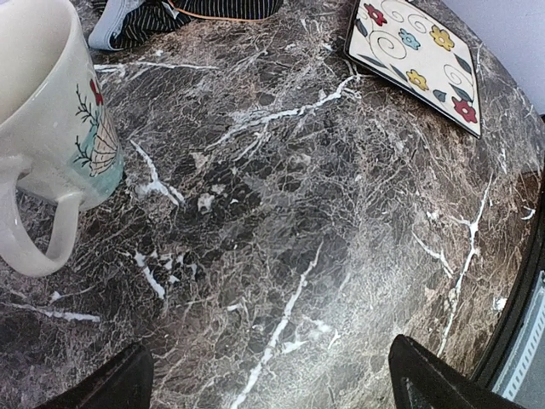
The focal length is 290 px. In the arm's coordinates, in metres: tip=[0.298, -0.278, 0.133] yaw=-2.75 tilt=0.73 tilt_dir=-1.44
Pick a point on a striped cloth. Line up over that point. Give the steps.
Striped cloth: pixel (128, 21)
Where the gripper would land: (234, 322)
Offset right in the image ~ -0.119 m
Offset up in the image ~ 0.268 m
Image right, in the arm's axes = (cos(yaw), sin(yaw)) = (cos(-2.75), sin(-2.75)) = (-0.924, -0.382)
Image up, in the arm's axes = (-sin(yaw), cos(yaw)) = (0.382, -0.924)
Move = offset right * image right + offset up * image up = -0.119 * (-0.924, -0.382) + 0.268 * (0.382, -0.924) = (0.212, -0.202) m
Goal = tip + move = (0.298, -0.278) + (0.212, -0.202) = (0.510, -0.480) m
Distance to move = sqrt(0.212**2 + (-0.202)**2) = 0.293 m
Lined up to begin with (within 0.02 m)? 0.293 >= 0.02, so no
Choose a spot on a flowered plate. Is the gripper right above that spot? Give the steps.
Flowered plate: pixel (396, 40)
Where the gripper would land: (234, 322)
Offset right in the image ~ 0.197 m
Offset up in the image ~ 0.318 m
Image right, in the arm's axes = (cos(yaw), sin(yaw)) = (cos(-2.75), sin(-2.75)) = (-0.924, -0.382)
Image up, in the arm's axes = (-sin(yaw), cos(yaw)) = (0.382, -0.924)
Move = offset right * image right + offset up * image up = 0.197 * (-0.924, -0.382) + 0.318 * (0.382, -0.924) = (-0.061, -0.369) m
Goal = tip + move = (0.298, -0.278) + (-0.061, -0.369) = (0.237, -0.647) m
Distance to move = sqrt((-0.061)**2 + (-0.369)**2) = 0.374 m
Lined up (within 0.02 m)? 0.374 >= 0.02, so no
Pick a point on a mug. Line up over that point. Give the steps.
Mug: pixel (61, 157)
Where the gripper would land: (234, 322)
Offset right in the image ~ -0.098 m
Offset up in the image ~ 0.083 m
Image right, in the arm's axes = (cos(yaw), sin(yaw)) = (cos(-2.75), sin(-2.75)) = (-0.924, -0.382)
Image up, in the arm's axes = (-sin(yaw), cos(yaw)) = (0.382, -0.924)
Move = offset right * image right + offset up * image up = -0.098 * (-0.924, -0.382) + 0.083 * (0.382, -0.924) = (0.122, -0.039) m
Goal = tip + move = (0.298, -0.278) + (0.122, -0.039) = (0.420, -0.317) m
Distance to move = sqrt(0.122**2 + (-0.039)**2) = 0.128 m
Lined up to begin with (within 0.02 m)? 0.128 >= 0.02, so no
